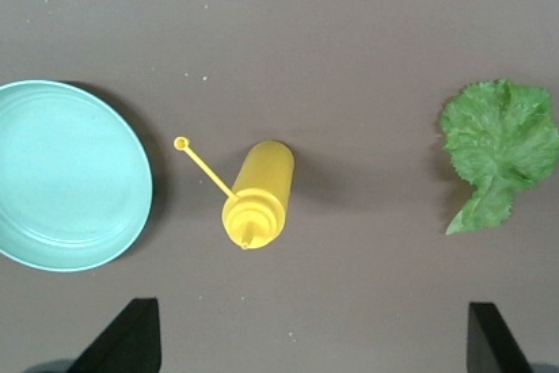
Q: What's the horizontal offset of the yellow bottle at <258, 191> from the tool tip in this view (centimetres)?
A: Left by 5.9 centimetres
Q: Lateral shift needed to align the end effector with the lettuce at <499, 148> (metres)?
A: Right by 0.158 metres
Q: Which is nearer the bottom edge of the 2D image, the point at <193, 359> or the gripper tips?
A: The point at <193, 359>
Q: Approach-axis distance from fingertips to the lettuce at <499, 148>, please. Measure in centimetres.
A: Approximately 35.1 centimetres
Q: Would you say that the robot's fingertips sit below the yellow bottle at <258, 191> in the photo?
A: Yes
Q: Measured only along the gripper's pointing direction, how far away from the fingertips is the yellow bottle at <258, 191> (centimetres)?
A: Approximately 23.3 centimetres
